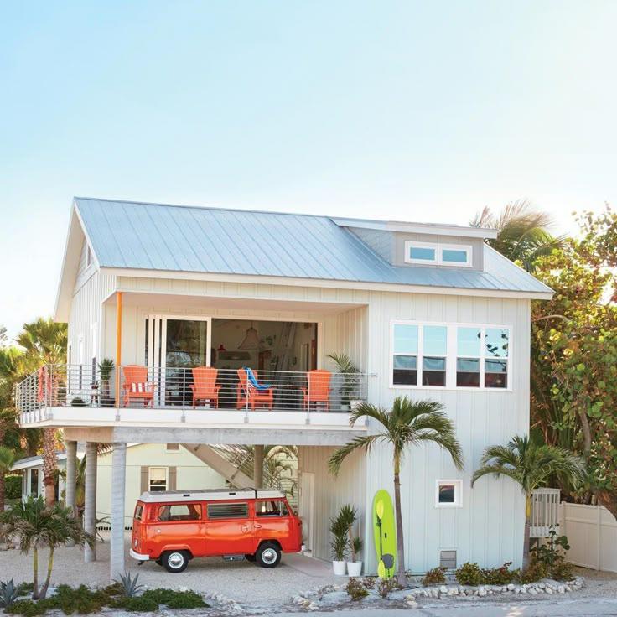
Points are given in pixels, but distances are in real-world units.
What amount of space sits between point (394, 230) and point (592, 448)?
7.69m

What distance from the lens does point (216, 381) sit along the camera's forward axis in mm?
22375

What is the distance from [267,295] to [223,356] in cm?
514

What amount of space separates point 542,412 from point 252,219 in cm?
1083

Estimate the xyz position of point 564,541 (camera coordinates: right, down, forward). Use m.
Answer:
(6.36, 5.80, 23.73)

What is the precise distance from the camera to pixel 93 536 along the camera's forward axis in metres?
23.7

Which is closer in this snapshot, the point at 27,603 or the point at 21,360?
the point at 27,603

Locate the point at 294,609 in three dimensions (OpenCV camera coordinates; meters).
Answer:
(-0.26, 5.68, 18.03)

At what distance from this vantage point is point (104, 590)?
18.9m

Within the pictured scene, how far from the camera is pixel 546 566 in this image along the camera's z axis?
70.8ft

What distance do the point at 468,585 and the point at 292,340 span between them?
8409mm

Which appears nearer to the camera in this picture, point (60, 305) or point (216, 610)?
point (216, 610)

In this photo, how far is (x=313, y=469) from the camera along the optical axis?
2511 cm

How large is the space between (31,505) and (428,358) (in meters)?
9.52

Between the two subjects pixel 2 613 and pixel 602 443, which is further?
pixel 602 443

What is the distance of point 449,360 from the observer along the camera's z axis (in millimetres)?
22578

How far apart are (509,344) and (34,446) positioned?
84.1 feet

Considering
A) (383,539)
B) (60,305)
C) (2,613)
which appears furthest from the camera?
(60,305)

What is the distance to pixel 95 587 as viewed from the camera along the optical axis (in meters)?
19.5

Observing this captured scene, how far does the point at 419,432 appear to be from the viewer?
2178cm

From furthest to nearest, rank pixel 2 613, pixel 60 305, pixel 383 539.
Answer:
pixel 60 305 > pixel 383 539 > pixel 2 613

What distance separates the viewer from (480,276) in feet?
77.4

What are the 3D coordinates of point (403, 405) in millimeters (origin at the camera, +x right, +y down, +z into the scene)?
(2008, 2043, 20172)
